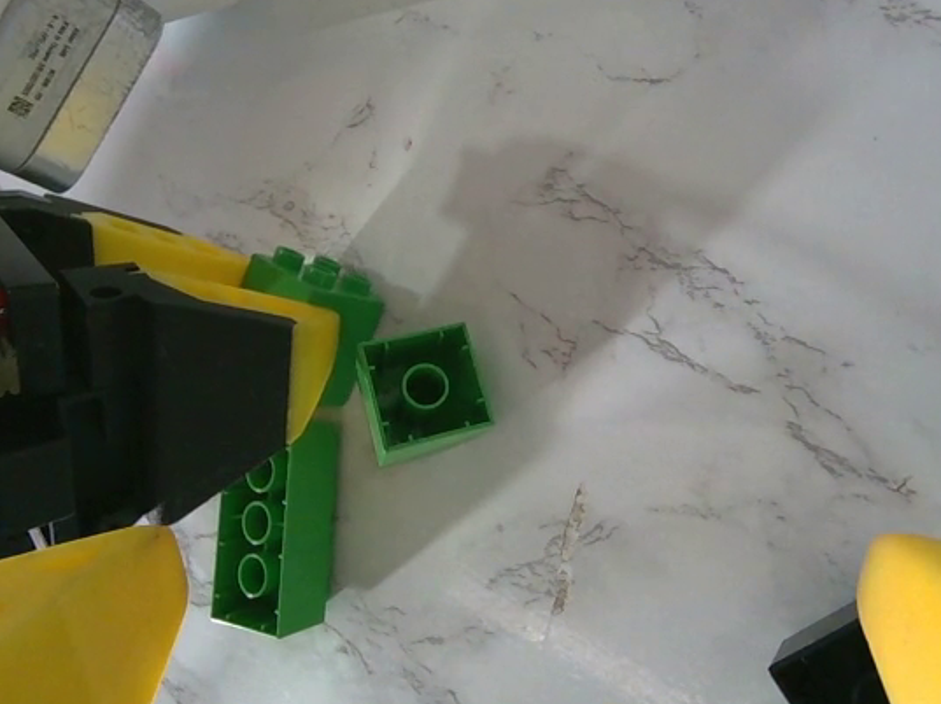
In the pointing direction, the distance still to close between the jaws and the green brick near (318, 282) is 127mm.
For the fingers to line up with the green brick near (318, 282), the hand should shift 64mm left.
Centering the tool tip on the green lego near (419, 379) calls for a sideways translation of 30mm left.
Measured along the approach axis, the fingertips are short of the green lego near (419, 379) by 100mm.
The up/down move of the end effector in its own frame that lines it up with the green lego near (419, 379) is 31mm down.
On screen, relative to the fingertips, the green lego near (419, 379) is higher.
